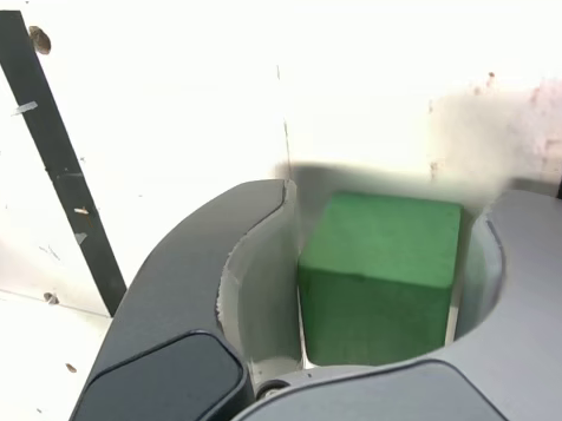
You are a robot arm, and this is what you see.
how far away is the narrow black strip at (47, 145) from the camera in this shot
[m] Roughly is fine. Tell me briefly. Around 0.19 m.
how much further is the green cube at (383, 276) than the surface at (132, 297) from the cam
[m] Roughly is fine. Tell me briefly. It's 0.03 m farther away.
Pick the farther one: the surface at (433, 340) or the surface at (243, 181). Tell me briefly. The farther one is the surface at (243, 181).
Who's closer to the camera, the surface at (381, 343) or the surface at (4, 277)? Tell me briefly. The surface at (381, 343) is closer to the camera.
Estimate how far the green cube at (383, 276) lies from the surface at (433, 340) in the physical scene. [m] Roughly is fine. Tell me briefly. Approximately 0.02 m.
